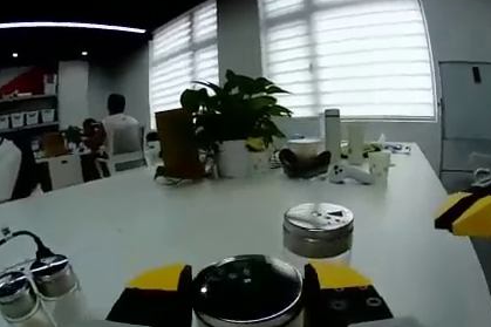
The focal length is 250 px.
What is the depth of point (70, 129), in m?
2.410
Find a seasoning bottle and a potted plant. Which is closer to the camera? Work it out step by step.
Seasoning bottle: at (56, 283), depth ≈ 13.8 cm
Potted plant: at (233, 114), depth ≈ 78.7 cm
Comparison: 13.8 < 78.7
Answer: seasoning bottle
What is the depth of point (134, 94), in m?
4.267
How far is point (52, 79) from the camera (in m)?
3.352
